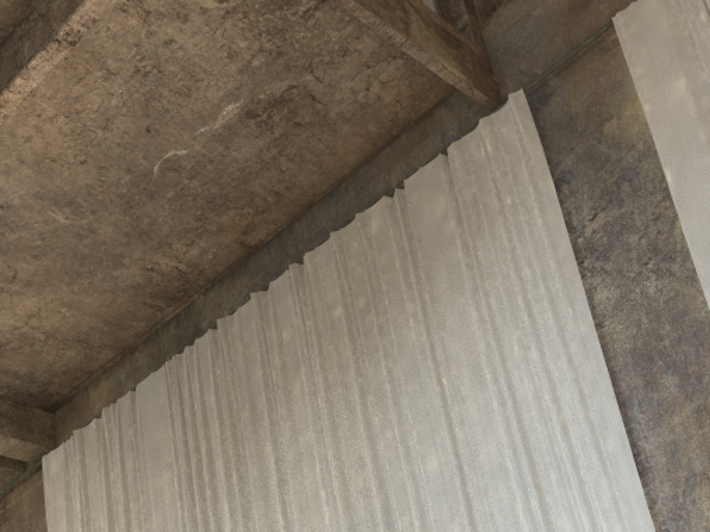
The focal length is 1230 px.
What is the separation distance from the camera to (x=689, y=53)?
1030 centimetres

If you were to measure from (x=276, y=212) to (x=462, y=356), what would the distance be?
3.36 metres

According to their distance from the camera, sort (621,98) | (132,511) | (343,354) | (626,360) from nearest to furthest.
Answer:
(626,360) → (621,98) → (343,354) → (132,511)

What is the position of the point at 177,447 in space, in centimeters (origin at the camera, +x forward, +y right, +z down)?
(1341, -194, 196)

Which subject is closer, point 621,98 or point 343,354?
point 621,98

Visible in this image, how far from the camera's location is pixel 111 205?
12890 millimetres

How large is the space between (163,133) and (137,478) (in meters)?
3.90

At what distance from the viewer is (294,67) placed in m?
11.8

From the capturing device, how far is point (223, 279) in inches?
555

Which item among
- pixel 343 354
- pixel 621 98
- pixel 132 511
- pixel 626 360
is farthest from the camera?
pixel 132 511

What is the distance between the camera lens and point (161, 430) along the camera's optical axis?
13.7 m

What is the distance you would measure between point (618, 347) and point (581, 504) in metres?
1.34

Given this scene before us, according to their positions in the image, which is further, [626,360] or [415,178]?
[415,178]

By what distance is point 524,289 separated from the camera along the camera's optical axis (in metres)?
10.6

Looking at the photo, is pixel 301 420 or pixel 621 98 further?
pixel 301 420

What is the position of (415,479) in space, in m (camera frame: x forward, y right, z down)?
(10.76, 0.53, 1.87)

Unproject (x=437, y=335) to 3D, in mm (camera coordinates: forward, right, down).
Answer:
(11130, 741, 617)

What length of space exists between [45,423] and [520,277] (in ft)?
24.5

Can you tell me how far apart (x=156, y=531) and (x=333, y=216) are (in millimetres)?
3865

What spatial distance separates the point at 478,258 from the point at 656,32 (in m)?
2.36

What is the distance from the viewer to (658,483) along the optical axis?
30.1ft

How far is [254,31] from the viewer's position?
11420 millimetres

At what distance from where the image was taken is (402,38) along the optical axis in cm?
1096
